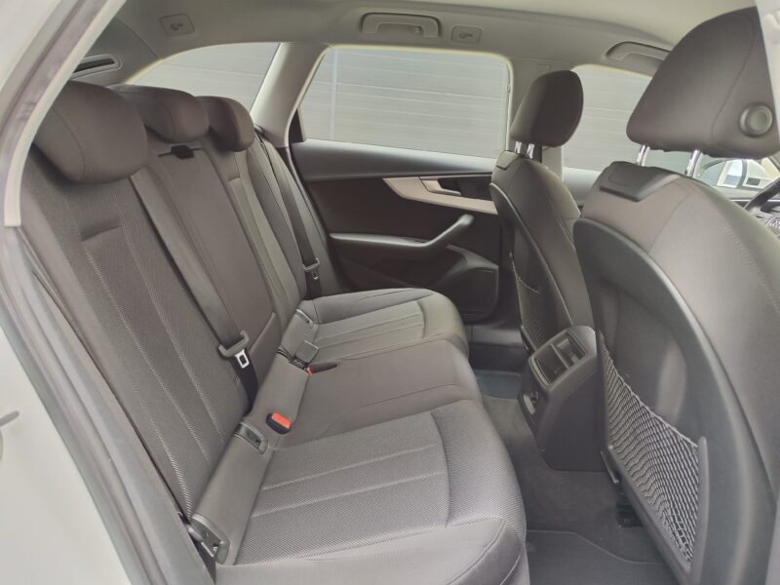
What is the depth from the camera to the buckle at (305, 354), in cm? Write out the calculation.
Opposite edges: (312, 342), (298, 366)
True size across the line of sight ≈ 8.1 cm
Size in the image = √((312 - 298)² + (366 - 342)²) = 28 px
Focal length ≈ 520 px
Depth = focal length × true size / size in the image = 520 × 8.1 / 28 = 150.4 cm
